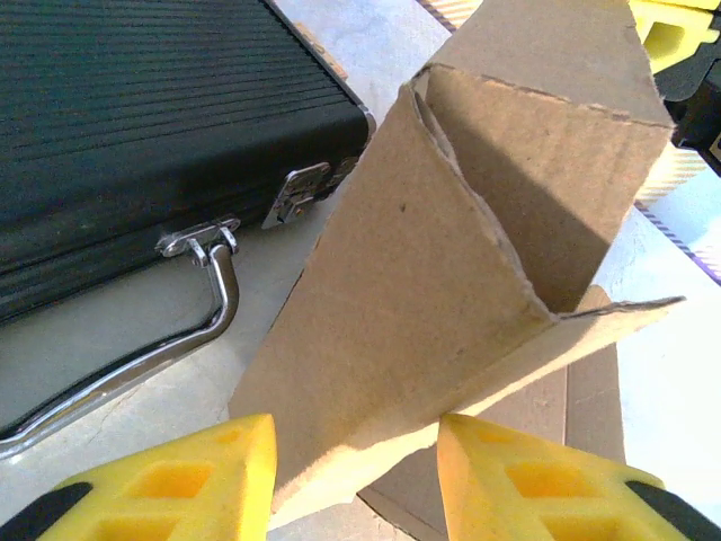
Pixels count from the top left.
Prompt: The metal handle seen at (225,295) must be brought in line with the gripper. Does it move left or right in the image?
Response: Right.

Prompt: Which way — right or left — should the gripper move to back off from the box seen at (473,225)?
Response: Left.

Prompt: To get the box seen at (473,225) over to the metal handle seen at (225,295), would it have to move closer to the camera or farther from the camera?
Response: Farther.

